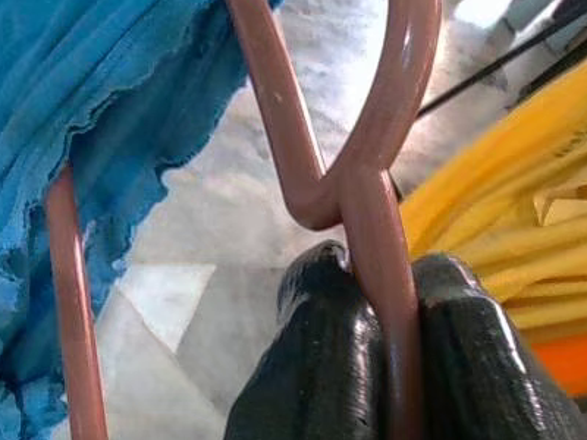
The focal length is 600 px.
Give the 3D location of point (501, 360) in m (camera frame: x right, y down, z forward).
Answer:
(0.022, 0.015, 0.062)

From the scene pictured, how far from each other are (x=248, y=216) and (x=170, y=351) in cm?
28.1

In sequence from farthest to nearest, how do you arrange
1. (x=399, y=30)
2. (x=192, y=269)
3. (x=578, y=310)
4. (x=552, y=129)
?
(x=192, y=269), (x=552, y=129), (x=578, y=310), (x=399, y=30)

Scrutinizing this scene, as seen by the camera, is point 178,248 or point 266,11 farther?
point 178,248

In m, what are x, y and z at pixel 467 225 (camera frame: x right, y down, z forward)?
(0.217, 0.007, 0.727)

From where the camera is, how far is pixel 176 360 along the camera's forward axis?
869 mm

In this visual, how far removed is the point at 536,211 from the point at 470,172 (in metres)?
0.124

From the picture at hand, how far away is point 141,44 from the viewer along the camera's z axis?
13.9cm

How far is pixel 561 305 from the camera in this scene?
1.957 feet

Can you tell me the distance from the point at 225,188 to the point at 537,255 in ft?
1.869

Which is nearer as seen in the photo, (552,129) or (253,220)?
(552,129)

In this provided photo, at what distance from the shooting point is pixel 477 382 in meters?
0.060

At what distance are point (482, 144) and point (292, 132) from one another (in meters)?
0.698

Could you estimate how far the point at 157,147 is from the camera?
0.163m

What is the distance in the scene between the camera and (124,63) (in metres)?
0.142

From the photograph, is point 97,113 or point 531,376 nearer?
point 531,376

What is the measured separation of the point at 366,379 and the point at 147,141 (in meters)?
0.116

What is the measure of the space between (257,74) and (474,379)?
0.065m

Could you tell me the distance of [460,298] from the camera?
0.071m

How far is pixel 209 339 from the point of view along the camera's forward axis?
908 millimetres

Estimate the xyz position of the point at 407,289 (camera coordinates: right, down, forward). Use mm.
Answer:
(15, 9, 75)

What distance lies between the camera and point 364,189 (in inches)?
3.21

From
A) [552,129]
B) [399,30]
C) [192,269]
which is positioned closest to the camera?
[399,30]
